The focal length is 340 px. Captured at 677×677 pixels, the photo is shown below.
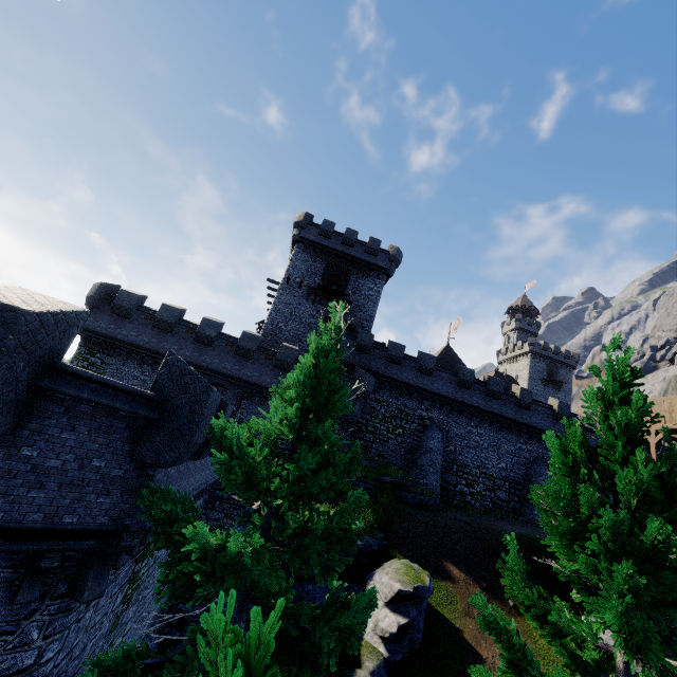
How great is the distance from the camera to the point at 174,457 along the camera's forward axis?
22.4 ft

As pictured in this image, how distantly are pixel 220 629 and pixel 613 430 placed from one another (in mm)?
7049

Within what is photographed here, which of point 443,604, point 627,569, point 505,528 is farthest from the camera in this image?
point 505,528

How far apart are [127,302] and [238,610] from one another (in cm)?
2344

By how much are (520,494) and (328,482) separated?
30560 mm

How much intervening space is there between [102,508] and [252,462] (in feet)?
10.2

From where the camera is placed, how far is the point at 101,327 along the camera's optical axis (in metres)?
23.6

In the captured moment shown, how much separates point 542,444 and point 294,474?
3257cm

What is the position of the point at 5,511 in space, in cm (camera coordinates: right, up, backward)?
(-520, -270, -529)

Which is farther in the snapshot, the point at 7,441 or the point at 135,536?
the point at 135,536

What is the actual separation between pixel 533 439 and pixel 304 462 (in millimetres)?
32249

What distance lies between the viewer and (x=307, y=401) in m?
7.16

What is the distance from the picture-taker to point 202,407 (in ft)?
23.7

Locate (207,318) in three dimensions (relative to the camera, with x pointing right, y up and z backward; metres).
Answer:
(-9.55, 1.43, -24.73)

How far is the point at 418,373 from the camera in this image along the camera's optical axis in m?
30.3

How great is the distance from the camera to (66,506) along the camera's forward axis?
19.4 feet

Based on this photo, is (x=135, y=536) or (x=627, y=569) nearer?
(x=627, y=569)

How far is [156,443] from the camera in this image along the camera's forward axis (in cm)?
685

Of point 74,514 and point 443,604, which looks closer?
point 74,514

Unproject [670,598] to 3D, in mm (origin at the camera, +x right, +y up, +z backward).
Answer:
(4363, -3416, -4453)

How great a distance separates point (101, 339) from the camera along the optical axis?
23.5m

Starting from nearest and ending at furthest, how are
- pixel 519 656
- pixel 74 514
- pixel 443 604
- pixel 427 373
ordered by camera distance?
pixel 519 656
pixel 74 514
pixel 443 604
pixel 427 373

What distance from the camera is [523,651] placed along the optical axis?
199 inches
